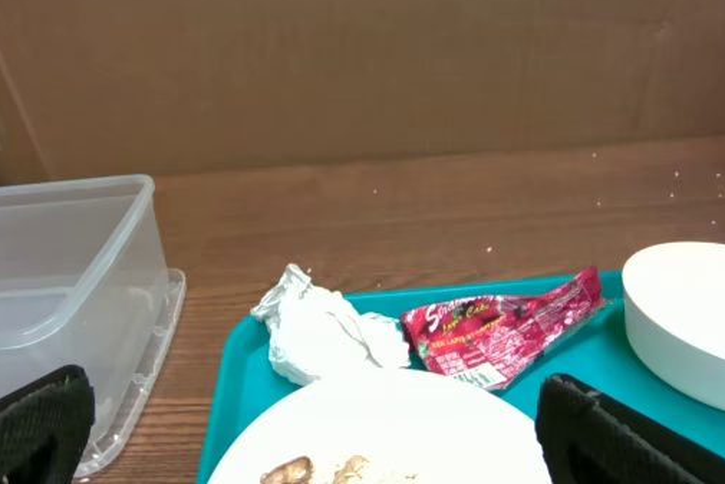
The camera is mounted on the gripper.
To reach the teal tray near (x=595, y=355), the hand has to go right.
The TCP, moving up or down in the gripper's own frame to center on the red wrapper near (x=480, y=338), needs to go 0.126 meters down.
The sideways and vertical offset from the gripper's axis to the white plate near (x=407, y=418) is 0.050 meters to the right and 0.135 meters down.
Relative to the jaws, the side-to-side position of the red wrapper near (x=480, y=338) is 0.106 meters to the right.
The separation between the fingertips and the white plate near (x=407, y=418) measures 0.183 meters.
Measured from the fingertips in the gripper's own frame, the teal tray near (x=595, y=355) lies 0.180 meters to the right, 0.134 meters down and 0.162 meters forward.
